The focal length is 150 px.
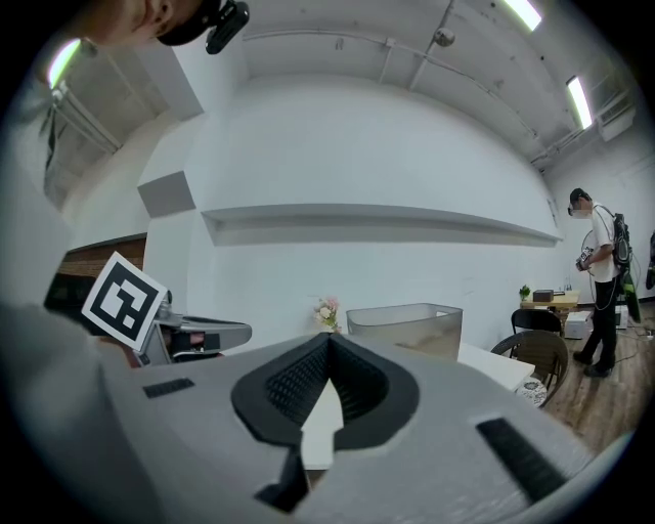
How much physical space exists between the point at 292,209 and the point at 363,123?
824mm

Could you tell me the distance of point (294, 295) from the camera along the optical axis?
79.0 cm

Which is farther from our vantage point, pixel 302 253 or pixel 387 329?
pixel 302 253

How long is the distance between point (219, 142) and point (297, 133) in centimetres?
52.8

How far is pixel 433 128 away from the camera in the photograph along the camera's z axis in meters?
0.96

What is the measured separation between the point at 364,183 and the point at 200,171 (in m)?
0.90

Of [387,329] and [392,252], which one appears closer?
[387,329]

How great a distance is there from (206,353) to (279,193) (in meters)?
0.72

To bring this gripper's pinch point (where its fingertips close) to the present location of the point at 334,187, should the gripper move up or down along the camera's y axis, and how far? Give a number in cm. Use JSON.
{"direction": "up", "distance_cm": 40.3}

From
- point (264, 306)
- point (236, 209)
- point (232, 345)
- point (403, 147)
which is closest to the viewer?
point (232, 345)

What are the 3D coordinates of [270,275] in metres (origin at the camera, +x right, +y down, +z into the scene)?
(-0.311, 0.101, 0.797)

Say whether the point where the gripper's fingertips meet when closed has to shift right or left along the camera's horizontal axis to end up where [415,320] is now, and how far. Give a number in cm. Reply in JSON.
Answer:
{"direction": "right", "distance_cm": 24.5}

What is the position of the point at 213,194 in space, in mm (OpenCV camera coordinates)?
(-621, -336, 687)

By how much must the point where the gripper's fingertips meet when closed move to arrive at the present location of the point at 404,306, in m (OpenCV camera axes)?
(0.339, 0.163, 0.510)

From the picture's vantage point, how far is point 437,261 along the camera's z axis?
2.920ft

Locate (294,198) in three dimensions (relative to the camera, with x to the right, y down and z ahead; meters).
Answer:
(-0.166, -0.287, 0.712)

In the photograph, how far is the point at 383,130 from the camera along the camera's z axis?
2.851 ft

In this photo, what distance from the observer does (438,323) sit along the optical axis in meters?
0.37

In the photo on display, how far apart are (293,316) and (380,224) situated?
72.4 cm

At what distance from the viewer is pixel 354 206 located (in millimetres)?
754

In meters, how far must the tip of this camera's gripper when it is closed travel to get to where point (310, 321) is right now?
0.73

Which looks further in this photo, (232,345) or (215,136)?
(215,136)

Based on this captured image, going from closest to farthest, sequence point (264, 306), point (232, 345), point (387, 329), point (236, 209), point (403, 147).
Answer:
point (232, 345), point (387, 329), point (236, 209), point (264, 306), point (403, 147)

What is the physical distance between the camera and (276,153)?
0.76 meters

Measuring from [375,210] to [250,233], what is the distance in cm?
71.4

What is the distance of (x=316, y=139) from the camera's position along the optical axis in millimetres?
799

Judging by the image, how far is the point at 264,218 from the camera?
2.750ft
